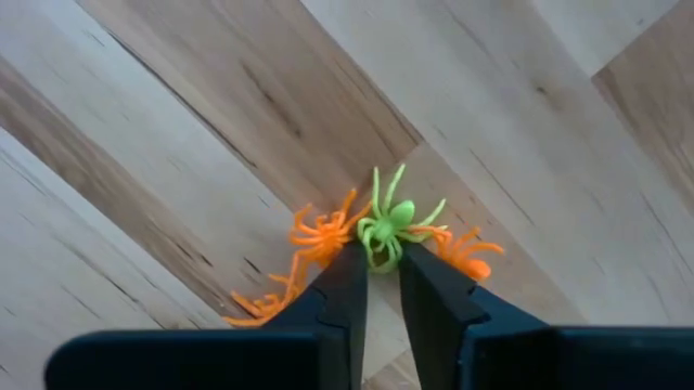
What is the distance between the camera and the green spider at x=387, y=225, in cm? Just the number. 10.6
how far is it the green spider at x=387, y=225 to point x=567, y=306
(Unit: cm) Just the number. 6.6
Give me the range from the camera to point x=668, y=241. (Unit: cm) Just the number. 10.8
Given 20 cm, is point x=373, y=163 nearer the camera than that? yes
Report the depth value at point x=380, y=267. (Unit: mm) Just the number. 110
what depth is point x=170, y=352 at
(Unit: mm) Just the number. 34
